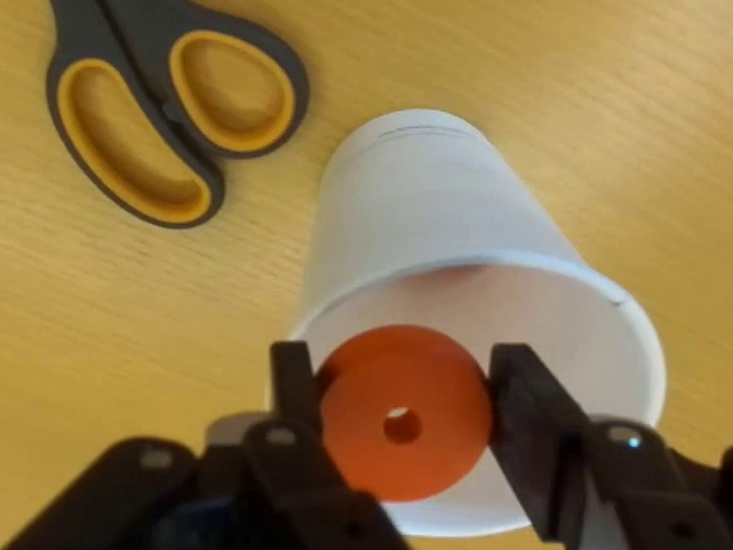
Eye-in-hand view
At what distance from the camera does the white cup at (430,196) appear in inches? Tell me briefly. Answer: Close to 7.9 in.
At what distance from the camera does the surface at (628,245) appear in inches? Tell me briefly. Answer: Close to 11.8 in.
At what distance from the camera does the surface at (371,58) appear in inches? Tell me briefly. Answer: Close to 10.1 in.
At what distance from the camera does the surface at (704,63) appear in inches? Tell me briefly. Answer: Close to 10.4 in.
